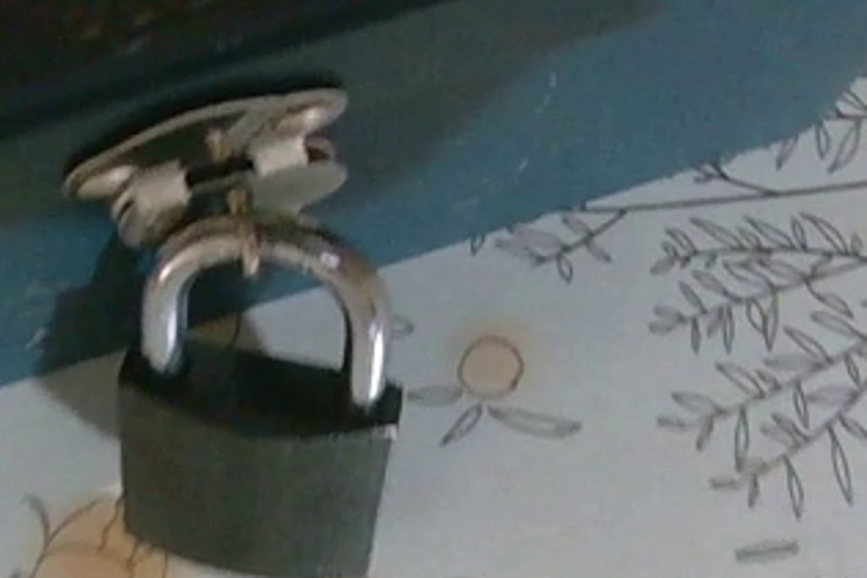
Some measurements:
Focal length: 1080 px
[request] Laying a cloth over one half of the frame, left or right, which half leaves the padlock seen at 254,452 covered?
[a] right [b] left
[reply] [b]
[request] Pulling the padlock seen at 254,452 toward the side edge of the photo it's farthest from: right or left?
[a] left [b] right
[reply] [b]
